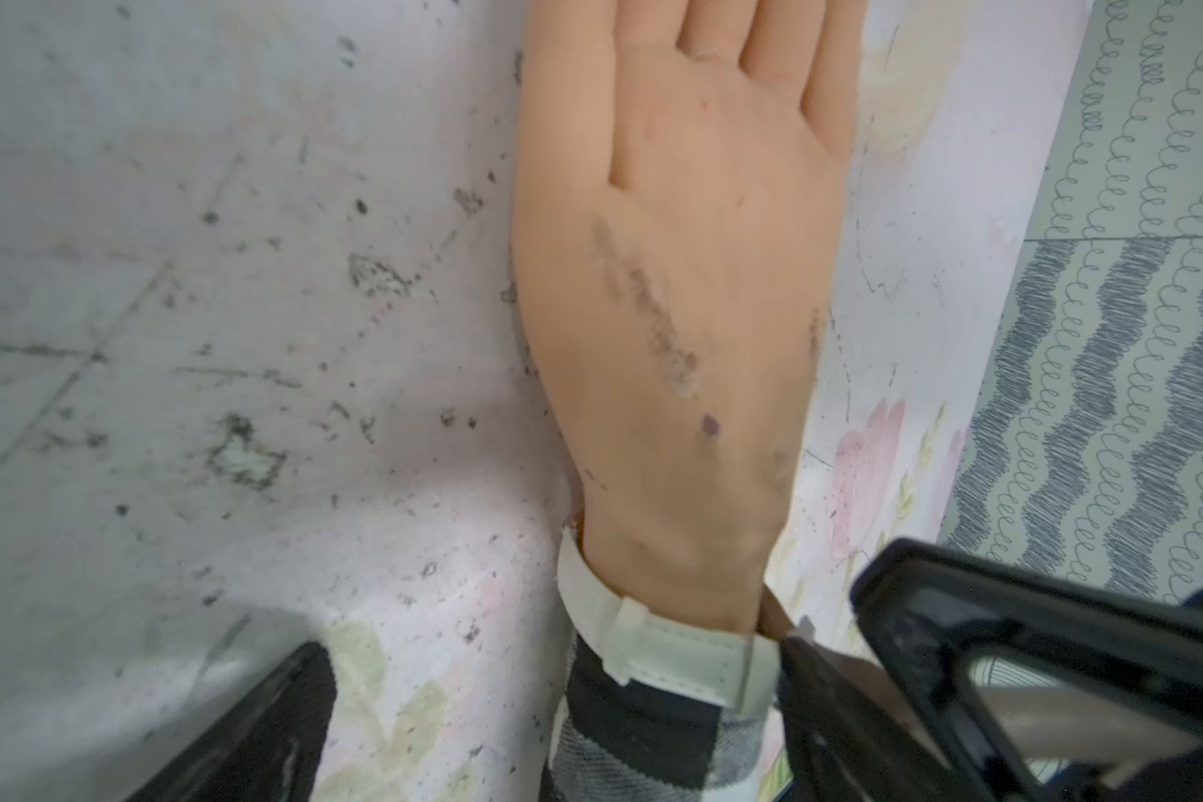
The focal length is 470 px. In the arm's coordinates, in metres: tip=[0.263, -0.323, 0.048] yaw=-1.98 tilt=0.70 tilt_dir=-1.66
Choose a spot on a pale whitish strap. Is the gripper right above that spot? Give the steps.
Pale whitish strap: pixel (721, 667)
Where the gripper would land: (479, 593)
Offset right in the picture ≈ 0.032 m
Offset up in the picture ≈ -0.005 m
Picture right, in the arm's axes = (cos(yaw), sin(yaw)) = (cos(-1.98), sin(-1.98)) = (-0.398, -0.917)
Picture up, in the arm's axes = (-sin(yaw), cos(yaw)) = (0.917, -0.398)
Move = offset right × picture right + offset up × picture up = 0.032 × (-0.398, -0.917) + (-0.005) × (0.917, -0.398) = (-0.017, -0.027) m
Target = tip + move = (0.263, -0.323) + (-0.017, -0.027) = (0.246, -0.350) m
Length of the move = √((-0.017)² + (-0.027)²) = 0.032 m
Lined up (within 0.02 m)? 0.032 ≥ 0.02, so no
